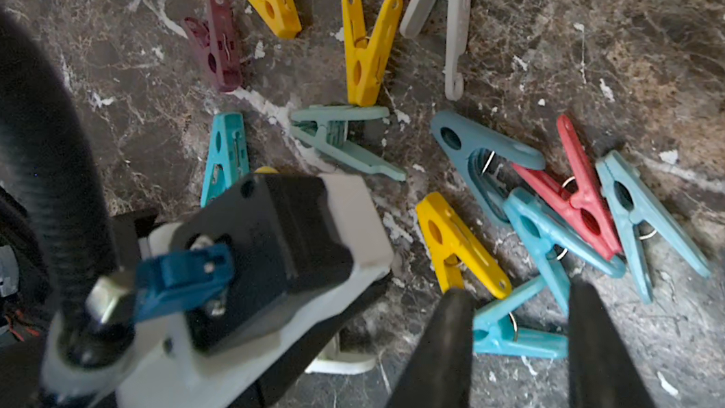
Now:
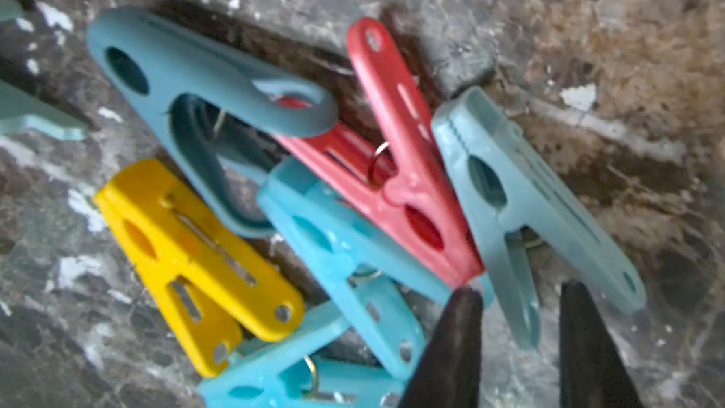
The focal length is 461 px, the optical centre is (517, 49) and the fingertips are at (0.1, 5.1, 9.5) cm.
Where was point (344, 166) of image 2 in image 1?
[550, 188]
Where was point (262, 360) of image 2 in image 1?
[490, 311]
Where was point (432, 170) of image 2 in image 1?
[595, 190]
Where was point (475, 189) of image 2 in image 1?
[617, 200]
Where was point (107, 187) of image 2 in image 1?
[424, 201]
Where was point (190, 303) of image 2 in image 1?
[455, 271]
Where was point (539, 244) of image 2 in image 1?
[652, 235]
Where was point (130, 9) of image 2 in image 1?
[452, 110]
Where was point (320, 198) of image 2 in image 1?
[536, 206]
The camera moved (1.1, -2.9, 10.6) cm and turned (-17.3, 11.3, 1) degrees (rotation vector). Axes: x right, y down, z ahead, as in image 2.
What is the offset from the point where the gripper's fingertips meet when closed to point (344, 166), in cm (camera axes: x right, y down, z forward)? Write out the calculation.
Same point in image 1: (550, 188)
Lens distortion: small, but non-square pixels can throw off triangulation
Depth ≈ 9.8 cm
Right of the camera ≈ -3.7 cm
Down from the camera ≈ 2.3 cm
From the fingertips = (right, down, depth) − fingertips = (-3.7, 2.3, 9.8) − (0.1, 5.1, 9.5) = (-3.8, -2.8, 0.3) cm
Between the fingers? no
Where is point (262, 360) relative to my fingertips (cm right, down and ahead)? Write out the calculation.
Same point in image 1: (490, 311)
Lens distortion: small
With the camera's turn undone = (490, 311) rotated by (17.3, -11.3, -1) degrees = (407, 155)
Shift in y = 155 − 360 = -205 px
Pixels from centre = 155 − 49 = 106 px
Depth = (focal length × move down − pixels from centre × move ahead) ÷ shift = (461 × (-2.9) − 106 × 10.6) ÷ (-205) = (-1336.9 − 1123.6) ÷ (-205) = -2460.5 ÷ (-205) = 12.0 cm
Right of the camera ≈ -6.7 cm
Down from the camera ≈ 7.6 cm
From the fingertips = (right, down, depth) − fingertips = (-6.7, 7.6, 12.0) − (0.1, 5.1, 9.5) = (-6.8, 2.5, 2.5) cm
Between the fingers? no
